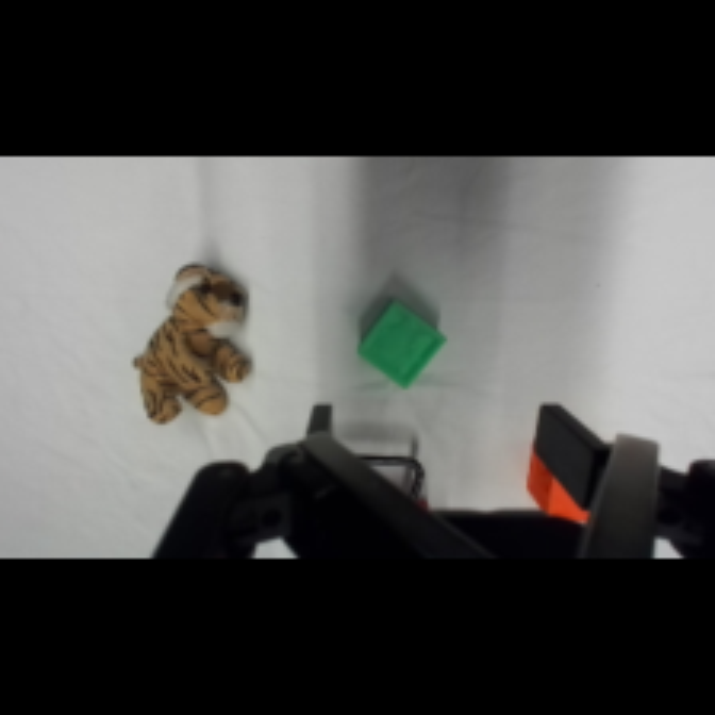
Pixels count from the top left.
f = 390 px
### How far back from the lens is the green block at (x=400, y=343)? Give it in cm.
34.8 cm

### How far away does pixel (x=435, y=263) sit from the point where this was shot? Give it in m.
0.366 m

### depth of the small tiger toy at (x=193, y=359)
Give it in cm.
32.7 cm

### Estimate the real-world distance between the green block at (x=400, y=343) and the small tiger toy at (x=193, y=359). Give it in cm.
18.0 cm

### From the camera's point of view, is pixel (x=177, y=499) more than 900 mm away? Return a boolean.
False

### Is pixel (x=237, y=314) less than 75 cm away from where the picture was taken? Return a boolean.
True

